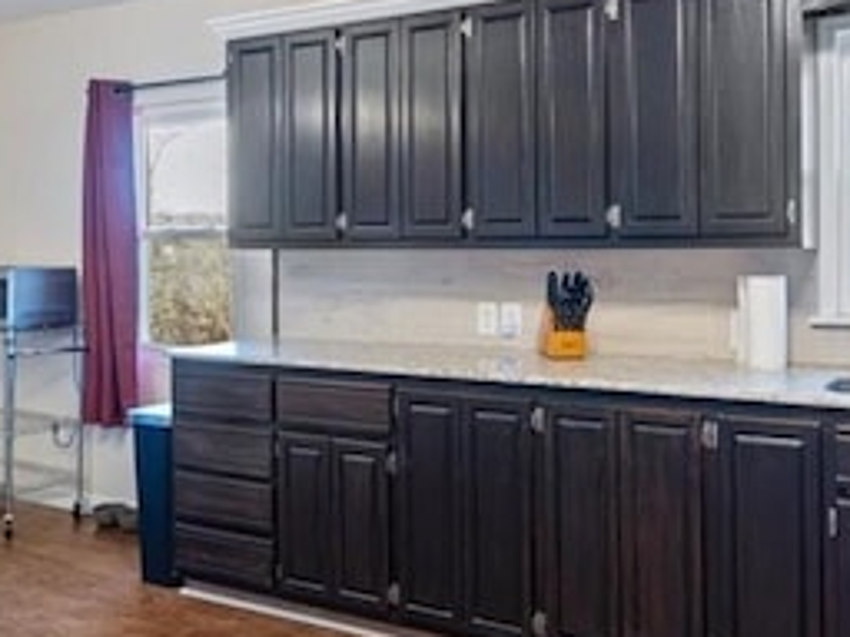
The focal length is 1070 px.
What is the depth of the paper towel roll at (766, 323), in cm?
340.6
